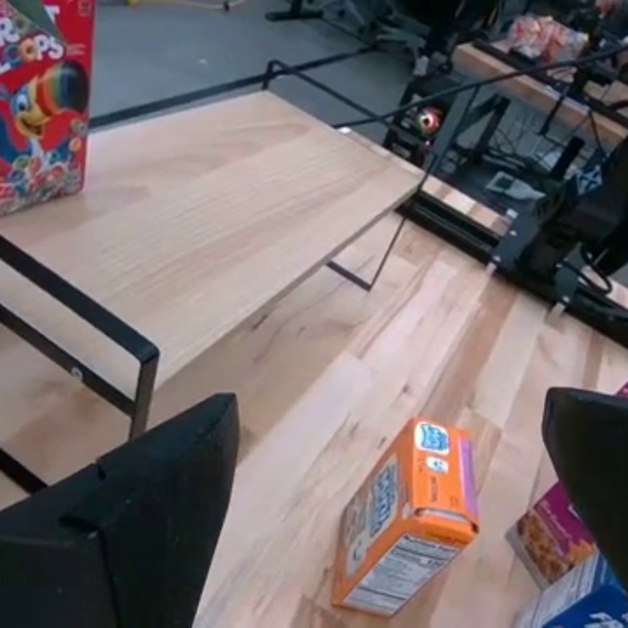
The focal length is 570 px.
how far the orange box at (x=409, y=520) from gripper fingers
214 mm
If the hand keeps moving straight where it points, how far until the fingertips are level with the red cereal box at (x=2, y=88)?
201 mm
My fingers vs the red cereal box at (x=2, y=88): how far apart, left to right?
176 mm to the left
